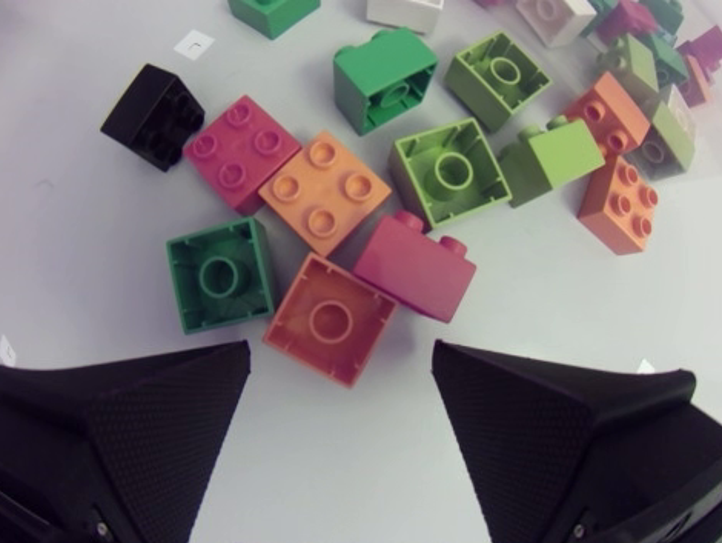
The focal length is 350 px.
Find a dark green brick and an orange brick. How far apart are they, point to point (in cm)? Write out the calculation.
Dark green brick: at (220, 276), depth ≈ 11.6 cm
Orange brick: at (327, 320), depth ≈ 10.6 cm
Offset in the image plane ≈ 4.0 cm
Depth offset = 11.6 - 10.6 = 1.0 cm
Straight-line distance = sqrt(offset in the image plane^2 + depth offset^2) = sqrt(4.0^2 + 1.0^2) = 4.1 cm
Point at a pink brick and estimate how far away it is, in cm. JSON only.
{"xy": [415, 265], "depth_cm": 9.7}
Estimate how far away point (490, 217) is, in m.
0.130
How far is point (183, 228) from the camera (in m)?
0.129
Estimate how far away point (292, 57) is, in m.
0.135
